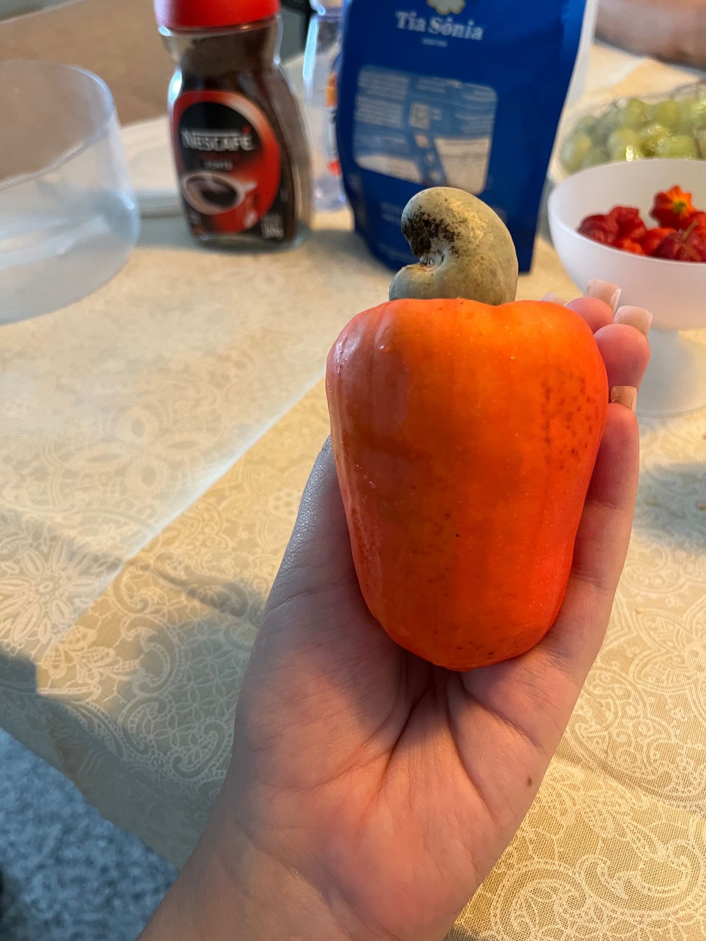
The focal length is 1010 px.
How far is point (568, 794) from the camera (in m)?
0.298
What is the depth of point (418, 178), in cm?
46.8
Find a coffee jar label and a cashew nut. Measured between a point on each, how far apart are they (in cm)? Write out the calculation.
Coffee jar label: at (228, 165), depth ≈ 46.9 cm
Cashew nut: at (455, 249), depth ≈ 26.2 cm
Difference in the image plane ≈ 11.9 cm
Depth difference = 46.9 - 26.2 = 20.7 cm
Total distance = √(difference in the image plane² + depth difference²) = √(11.9² + 20.7²) = 23.9 cm
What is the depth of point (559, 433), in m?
0.258
